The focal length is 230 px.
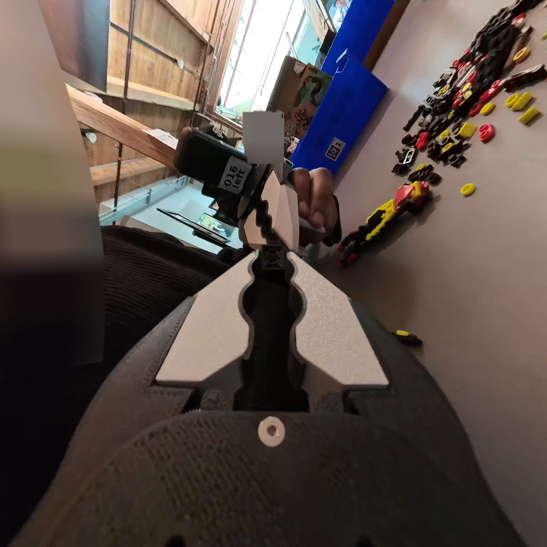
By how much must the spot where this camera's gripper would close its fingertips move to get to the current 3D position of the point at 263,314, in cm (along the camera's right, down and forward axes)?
(-1.3, 6.6, 13.6)

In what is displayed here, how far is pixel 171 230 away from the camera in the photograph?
14.853 ft

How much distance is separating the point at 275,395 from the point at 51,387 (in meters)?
0.193

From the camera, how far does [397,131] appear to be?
319 mm

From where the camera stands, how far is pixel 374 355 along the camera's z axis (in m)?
0.071

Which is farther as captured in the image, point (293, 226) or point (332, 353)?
point (293, 226)

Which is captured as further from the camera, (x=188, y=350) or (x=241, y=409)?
(x=241, y=409)

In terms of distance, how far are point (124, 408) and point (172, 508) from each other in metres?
0.027

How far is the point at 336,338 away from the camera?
7.7cm

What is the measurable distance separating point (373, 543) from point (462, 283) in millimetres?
145

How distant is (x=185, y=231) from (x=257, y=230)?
4891mm

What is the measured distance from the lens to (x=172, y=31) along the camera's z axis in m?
3.993

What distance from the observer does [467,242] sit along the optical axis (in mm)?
146

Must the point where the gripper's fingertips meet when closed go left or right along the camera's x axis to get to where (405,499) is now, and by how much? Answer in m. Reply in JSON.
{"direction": "right", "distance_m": 0.024}

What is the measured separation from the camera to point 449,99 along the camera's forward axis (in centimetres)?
22.3

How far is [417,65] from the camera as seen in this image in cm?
35.2

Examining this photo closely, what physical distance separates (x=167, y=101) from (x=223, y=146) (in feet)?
17.607

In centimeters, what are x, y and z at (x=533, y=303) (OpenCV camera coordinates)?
(11.7, 1.4, 10.3)

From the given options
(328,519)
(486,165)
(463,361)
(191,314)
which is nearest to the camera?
(328,519)

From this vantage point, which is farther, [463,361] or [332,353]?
[463,361]

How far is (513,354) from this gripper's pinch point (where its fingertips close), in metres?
0.128

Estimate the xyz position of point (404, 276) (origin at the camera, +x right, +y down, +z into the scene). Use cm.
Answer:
(10.6, 0.2, 18.6)

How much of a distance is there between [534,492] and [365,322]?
0.083 m

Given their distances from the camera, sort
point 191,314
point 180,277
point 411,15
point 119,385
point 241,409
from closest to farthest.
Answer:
point 119,385, point 191,314, point 241,409, point 180,277, point 411,15

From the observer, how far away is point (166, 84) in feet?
14.553

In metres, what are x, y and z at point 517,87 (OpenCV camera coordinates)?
(0.171, -0.130, 0.160)

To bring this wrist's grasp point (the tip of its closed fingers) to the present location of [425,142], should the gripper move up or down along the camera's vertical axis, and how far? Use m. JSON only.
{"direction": "up", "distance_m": 0.118}
